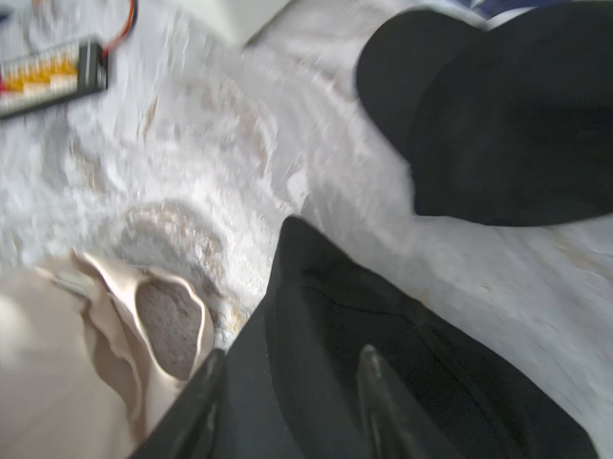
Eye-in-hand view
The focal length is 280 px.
**Question:** Check whether the black cap located at (542, 118) sits less than 80 mm away from the jaw tips. True or false?
**Answer:** false

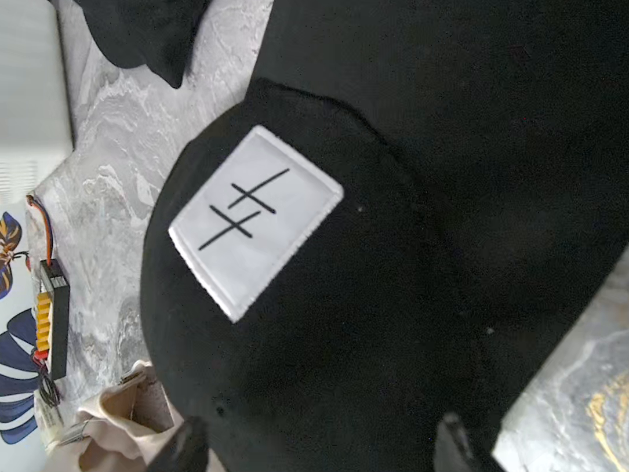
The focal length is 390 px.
**Question:** Check whether the plain black flat-brimmed cap sits less than 100 mm away from the jaw tips. True or false?
**Answer:** true

